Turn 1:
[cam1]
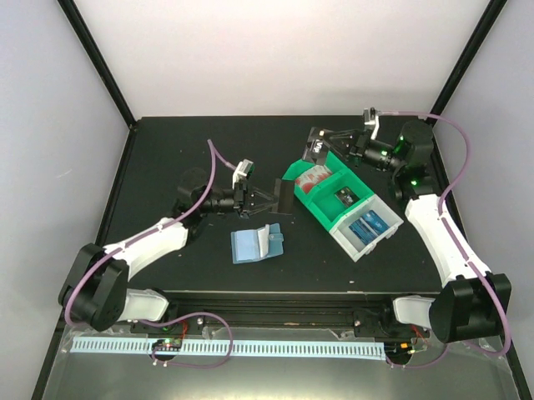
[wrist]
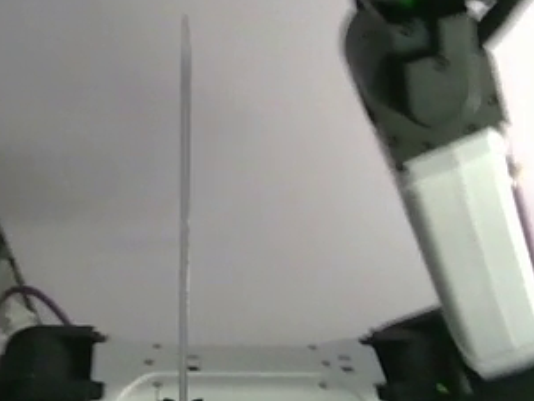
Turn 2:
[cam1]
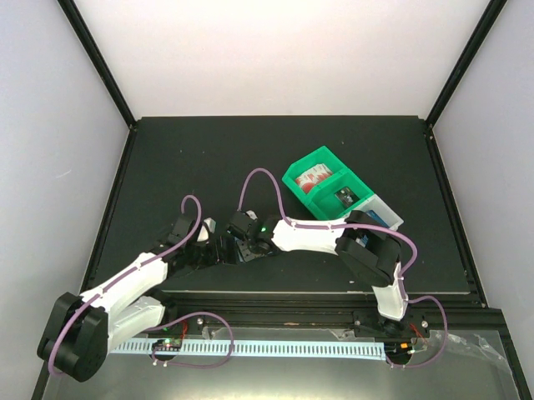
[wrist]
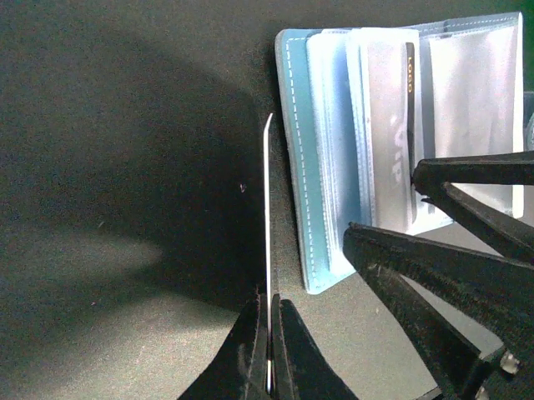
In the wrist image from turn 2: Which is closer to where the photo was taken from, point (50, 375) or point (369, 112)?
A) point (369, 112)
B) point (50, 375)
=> B)
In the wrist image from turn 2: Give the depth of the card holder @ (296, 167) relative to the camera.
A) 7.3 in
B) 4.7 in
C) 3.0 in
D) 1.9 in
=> B)
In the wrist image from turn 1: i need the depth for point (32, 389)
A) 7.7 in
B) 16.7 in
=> B)
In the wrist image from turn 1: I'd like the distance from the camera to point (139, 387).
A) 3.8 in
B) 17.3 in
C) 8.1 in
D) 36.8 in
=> B)
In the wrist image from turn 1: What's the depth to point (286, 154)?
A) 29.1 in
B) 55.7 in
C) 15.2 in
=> A)
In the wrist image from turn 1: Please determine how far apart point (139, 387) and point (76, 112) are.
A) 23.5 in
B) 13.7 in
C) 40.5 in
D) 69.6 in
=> B)
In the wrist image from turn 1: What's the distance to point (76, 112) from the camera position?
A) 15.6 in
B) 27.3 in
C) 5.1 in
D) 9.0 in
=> B)
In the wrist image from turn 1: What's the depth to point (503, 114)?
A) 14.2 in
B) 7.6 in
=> A)
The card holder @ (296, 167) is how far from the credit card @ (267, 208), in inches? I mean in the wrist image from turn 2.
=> 0.7 in
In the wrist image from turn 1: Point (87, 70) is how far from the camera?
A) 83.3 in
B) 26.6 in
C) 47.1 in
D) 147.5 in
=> B)
